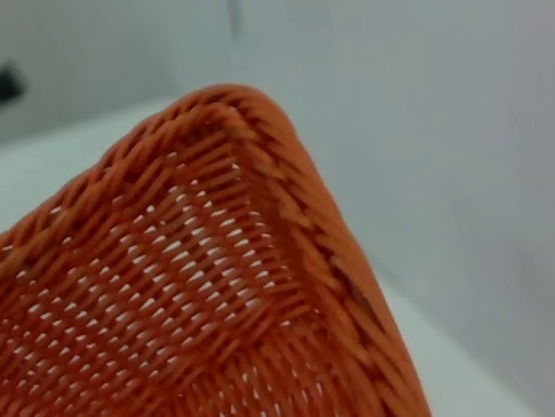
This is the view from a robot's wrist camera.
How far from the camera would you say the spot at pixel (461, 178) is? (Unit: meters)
0.515
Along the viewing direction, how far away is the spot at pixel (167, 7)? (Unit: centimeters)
85.5
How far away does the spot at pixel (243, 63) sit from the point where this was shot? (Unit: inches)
29.4
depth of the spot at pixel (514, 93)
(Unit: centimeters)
44.5
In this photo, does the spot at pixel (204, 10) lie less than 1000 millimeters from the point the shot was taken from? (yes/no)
yes
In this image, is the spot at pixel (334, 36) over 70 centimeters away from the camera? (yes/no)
no
